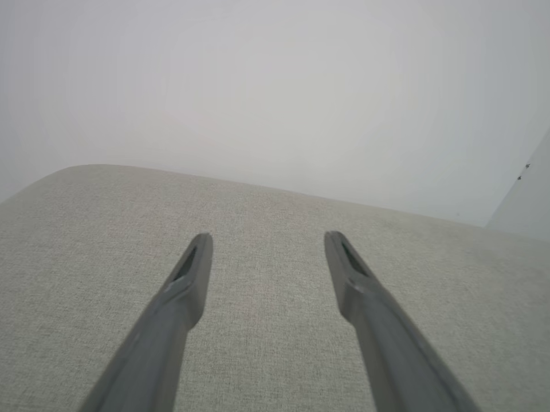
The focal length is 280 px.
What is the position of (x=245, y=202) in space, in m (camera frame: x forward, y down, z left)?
(0.452, -0.007, 0.048)

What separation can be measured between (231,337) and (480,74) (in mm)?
731

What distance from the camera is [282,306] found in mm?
280

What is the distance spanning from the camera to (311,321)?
10.70 inches

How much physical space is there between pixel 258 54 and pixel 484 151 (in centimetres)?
60.4

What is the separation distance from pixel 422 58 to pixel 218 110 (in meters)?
0.445

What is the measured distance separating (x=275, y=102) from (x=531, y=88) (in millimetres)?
593

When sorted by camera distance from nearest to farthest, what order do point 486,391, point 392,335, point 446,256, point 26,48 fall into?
point 392,335 → point 486,391 → point 446,256 → point 26,48

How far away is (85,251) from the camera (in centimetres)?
29.8

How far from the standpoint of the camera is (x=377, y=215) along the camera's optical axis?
506 mm

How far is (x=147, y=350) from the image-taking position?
2.46 inches

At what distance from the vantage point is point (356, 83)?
1.962 feet

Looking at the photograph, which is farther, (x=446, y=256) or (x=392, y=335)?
(x=446, y=256)

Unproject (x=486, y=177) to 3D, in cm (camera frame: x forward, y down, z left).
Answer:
(74.0, -7.7, -55.5)

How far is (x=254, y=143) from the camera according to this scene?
65.1cm

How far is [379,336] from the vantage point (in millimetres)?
68

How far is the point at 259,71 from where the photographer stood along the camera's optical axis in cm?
57.2

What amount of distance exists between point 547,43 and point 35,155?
3.839 ft

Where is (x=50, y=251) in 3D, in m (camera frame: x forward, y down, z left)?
(0.292, 0.048, 0.239)

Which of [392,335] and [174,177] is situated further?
[174,177]

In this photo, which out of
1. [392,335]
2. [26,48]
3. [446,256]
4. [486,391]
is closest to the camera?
[392,335]

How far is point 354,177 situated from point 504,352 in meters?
0.484
